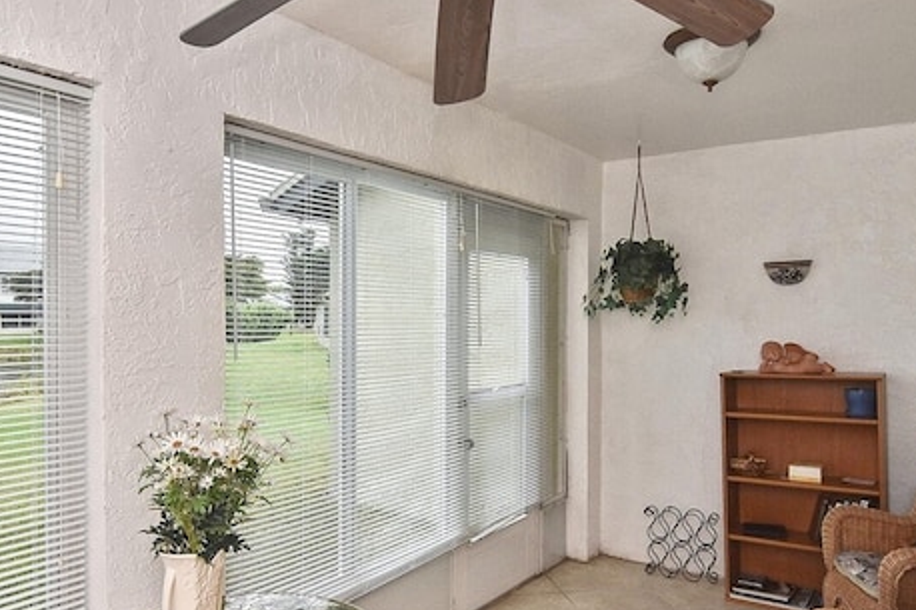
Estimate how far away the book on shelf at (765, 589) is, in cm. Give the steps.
Endpoints: (730, 584), (794, 593)
Actual size ≈ 35.3 cm
Size in pixels = √((794 - 730)² + (593 - 584)²) = 65 px
Focal length ≈ 700 px
Distance from the camera = focal length · actual size / size in pixels = 700 · 35.3 / 65 = 380.2 cm
